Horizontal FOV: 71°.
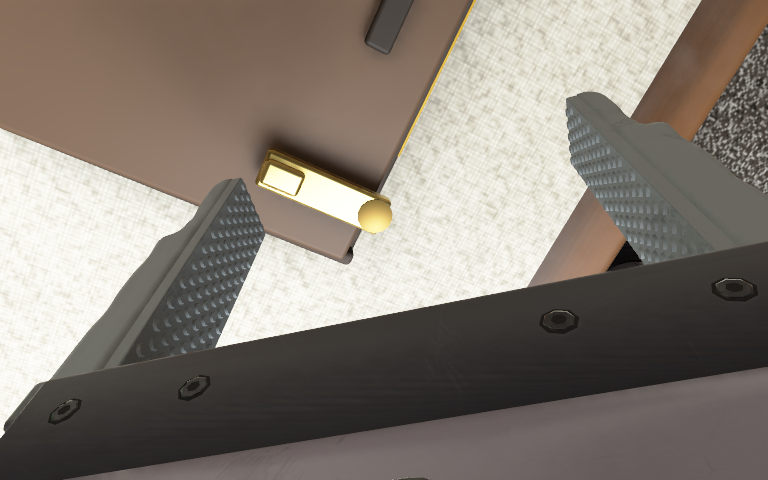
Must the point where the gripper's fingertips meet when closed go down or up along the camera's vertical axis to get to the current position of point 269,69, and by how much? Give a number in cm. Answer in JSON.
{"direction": "up", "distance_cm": 4.9}

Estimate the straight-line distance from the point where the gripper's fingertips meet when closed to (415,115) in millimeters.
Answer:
83

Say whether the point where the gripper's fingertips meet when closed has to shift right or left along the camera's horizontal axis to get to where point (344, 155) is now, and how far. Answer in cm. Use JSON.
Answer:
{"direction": "left", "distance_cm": 2.5}

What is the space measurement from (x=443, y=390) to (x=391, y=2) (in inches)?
7.68

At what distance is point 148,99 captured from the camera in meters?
0.227

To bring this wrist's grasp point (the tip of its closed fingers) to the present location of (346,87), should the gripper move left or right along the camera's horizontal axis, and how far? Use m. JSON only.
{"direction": "left", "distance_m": 0.024}

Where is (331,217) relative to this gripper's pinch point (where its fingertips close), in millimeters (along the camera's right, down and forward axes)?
(-32, 13, 72)

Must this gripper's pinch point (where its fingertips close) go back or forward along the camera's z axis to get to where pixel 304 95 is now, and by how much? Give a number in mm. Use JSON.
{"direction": "forward", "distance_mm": 51}

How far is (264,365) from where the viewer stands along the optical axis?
0.247 feet

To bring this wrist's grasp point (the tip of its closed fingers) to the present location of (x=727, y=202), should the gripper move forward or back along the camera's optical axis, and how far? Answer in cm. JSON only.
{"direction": "back", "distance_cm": 8.7}

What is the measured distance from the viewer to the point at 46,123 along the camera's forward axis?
0.225m

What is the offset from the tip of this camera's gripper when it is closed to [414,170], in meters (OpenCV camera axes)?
(0.010, -0.016, 0.120)

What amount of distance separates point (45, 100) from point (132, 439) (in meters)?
0.205

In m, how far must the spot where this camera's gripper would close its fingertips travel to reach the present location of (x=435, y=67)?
0.077

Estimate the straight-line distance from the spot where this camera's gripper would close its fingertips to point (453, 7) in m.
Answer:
0.091

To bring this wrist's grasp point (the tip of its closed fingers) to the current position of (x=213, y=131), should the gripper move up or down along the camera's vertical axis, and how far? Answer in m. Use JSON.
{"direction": "up", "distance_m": 0.024}

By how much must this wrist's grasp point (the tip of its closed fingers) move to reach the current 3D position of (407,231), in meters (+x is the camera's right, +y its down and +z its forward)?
(0.007, 0.019, 0.132)

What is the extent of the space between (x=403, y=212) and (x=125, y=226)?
156 millimetres

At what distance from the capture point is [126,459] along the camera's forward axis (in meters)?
0.067

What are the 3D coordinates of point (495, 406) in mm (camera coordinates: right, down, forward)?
(13, 19, 61)
